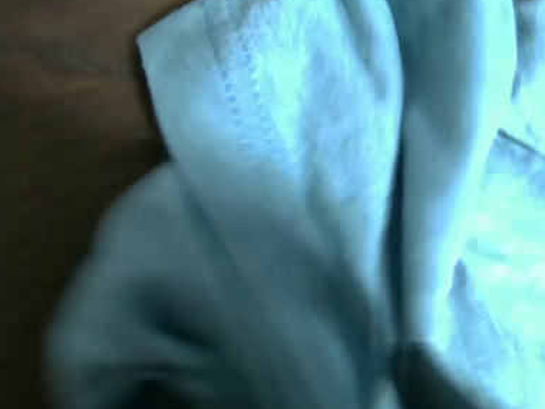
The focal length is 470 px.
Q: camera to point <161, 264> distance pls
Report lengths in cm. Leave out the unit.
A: 10
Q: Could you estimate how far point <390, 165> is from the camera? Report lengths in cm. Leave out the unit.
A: 13
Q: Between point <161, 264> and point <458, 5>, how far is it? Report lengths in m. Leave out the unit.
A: 0.11
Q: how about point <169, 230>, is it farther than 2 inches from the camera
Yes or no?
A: yes
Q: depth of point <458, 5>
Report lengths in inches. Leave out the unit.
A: 5
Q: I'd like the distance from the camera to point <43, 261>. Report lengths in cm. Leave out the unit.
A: 10
